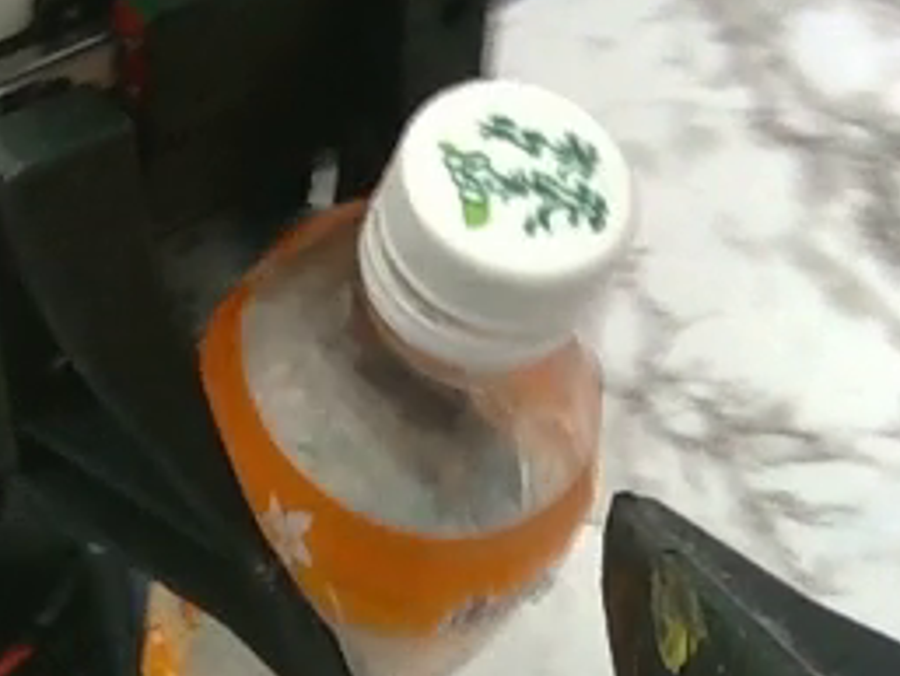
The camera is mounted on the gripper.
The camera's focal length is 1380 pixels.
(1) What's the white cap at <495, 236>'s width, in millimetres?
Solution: 28 mm
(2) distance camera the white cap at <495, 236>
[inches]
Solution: 6.1 in
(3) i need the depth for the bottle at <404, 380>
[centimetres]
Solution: 19.0 cm
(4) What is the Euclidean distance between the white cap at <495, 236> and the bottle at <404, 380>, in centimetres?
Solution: 3.9 cm
